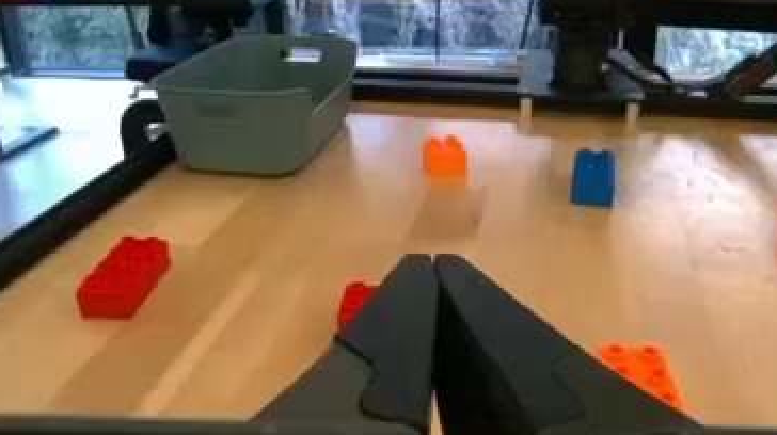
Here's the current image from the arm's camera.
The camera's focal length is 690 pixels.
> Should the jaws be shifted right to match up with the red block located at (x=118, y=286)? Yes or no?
no
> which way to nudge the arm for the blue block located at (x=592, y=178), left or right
right
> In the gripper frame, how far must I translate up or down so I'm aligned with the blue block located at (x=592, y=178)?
13.2cm down
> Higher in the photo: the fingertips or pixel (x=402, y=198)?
pixel (x=402, y=198)
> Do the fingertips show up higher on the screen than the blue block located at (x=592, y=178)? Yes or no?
no
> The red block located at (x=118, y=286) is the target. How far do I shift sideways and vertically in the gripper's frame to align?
16.0cm left, then 15.1cm down
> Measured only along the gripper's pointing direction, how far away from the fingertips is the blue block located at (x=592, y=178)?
~39.5cm
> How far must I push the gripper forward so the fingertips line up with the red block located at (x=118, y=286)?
~26.3cm
